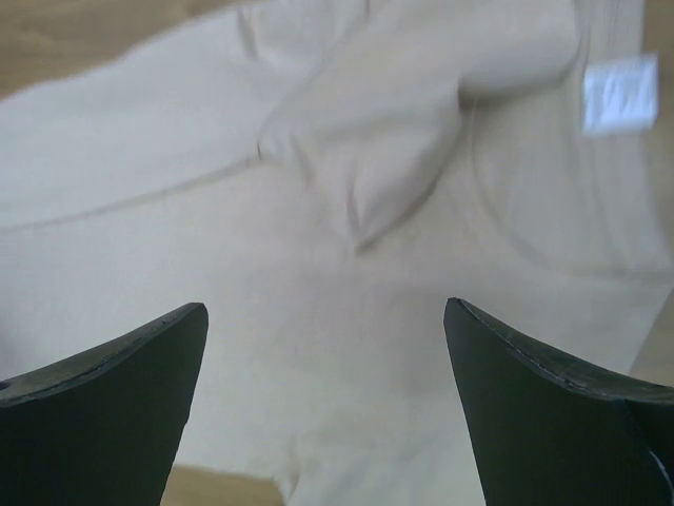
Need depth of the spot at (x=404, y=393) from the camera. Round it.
11 inches
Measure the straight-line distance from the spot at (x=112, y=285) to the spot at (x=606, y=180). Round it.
15 inches
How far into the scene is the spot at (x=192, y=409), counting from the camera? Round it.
13 inches
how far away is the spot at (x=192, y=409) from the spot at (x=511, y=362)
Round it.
12 inches
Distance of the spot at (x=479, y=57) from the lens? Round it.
9 inches
